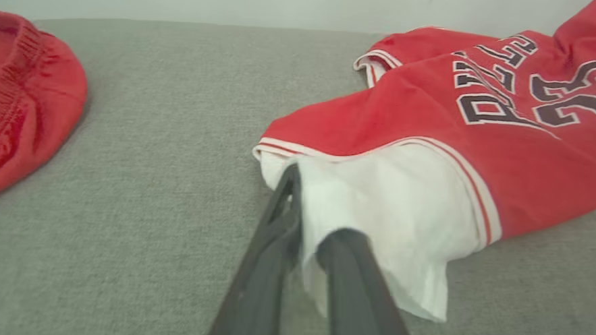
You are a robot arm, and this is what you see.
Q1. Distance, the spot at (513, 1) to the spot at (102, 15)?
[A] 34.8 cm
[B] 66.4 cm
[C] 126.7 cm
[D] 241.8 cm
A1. [B]

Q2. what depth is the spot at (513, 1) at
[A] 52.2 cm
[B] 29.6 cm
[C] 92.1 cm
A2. [A]

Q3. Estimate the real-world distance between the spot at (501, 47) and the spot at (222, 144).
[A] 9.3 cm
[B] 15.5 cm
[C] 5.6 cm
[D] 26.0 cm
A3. [D]

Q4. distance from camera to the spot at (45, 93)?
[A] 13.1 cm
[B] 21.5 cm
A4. [B]

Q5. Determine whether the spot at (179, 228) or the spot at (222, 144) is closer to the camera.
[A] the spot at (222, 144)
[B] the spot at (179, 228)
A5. [B]

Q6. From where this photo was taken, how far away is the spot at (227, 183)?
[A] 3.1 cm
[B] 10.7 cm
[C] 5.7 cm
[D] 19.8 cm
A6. [D]

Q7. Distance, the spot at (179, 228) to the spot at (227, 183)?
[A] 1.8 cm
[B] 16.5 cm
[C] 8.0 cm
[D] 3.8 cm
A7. [D]

